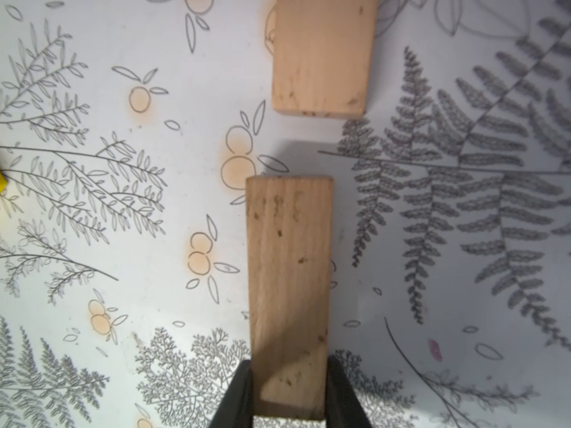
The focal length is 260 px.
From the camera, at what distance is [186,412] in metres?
0.118

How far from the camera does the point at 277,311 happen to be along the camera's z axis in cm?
8.0

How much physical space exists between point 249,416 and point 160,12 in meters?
0.123

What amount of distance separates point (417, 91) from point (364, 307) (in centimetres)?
6.5

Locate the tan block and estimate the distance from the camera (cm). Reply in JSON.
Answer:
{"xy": [288, 280], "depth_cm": 7.8}

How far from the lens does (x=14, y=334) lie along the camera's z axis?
13.3 cm

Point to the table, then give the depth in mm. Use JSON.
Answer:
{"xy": [477, 374], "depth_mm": 87}

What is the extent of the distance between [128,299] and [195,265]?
38mm

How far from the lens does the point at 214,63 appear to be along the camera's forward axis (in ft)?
0.286

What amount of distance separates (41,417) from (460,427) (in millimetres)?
207

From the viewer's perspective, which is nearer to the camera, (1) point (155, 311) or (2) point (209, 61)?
(2) point (209, 61)

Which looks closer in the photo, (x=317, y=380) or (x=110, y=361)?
(x=317, y=380)

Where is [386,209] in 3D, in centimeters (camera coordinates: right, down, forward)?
(3.2, -0.1, 8.4)

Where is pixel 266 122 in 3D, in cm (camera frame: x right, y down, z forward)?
(-0.6, -2.8, 8.7)

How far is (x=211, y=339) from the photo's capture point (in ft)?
0.353

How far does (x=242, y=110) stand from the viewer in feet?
0.288

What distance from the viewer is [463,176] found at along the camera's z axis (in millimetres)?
77

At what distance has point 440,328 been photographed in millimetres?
87
